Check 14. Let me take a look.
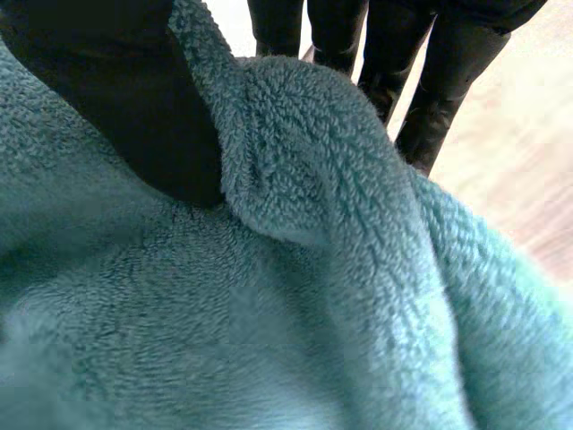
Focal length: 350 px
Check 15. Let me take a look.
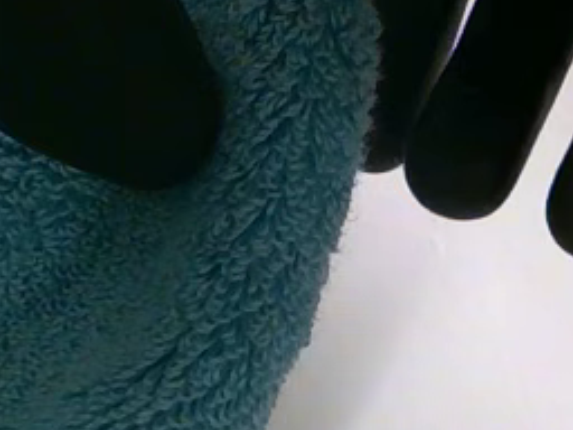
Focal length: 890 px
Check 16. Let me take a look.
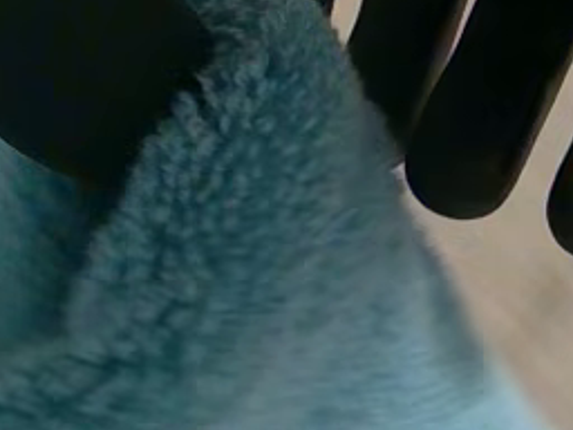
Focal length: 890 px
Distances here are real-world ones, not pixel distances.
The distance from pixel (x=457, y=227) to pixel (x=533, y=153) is 7.9 cm.
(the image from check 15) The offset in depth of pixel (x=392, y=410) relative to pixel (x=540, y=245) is -11.7 cm.
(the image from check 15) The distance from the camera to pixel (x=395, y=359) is 31.4 cm.
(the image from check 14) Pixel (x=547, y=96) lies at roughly 46.4 cm from the camera.
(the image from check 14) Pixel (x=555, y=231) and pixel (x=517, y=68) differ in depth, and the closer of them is pixel (x=555, y=231).
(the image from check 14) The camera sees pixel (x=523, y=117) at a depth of 47.6 cm.
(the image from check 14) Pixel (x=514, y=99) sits 48.8 cm from the camera.
